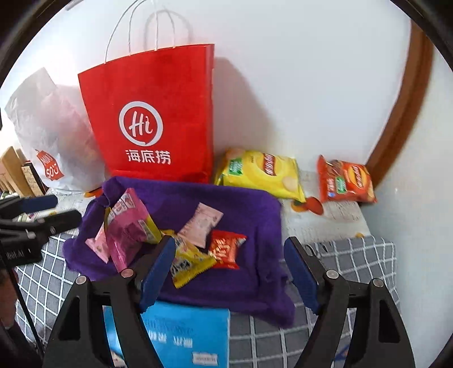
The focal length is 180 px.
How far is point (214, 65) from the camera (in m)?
0.256
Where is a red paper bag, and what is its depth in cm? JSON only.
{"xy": [153, 119], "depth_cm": 23.1}
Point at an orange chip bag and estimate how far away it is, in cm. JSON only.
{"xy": [345, 181], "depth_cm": 35.7}
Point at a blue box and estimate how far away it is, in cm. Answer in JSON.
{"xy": [184, 337], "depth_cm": 13.1}
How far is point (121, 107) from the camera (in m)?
0.211
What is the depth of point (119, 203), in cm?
22.4
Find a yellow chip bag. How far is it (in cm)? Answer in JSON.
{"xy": [263, 173], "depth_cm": 34.6}
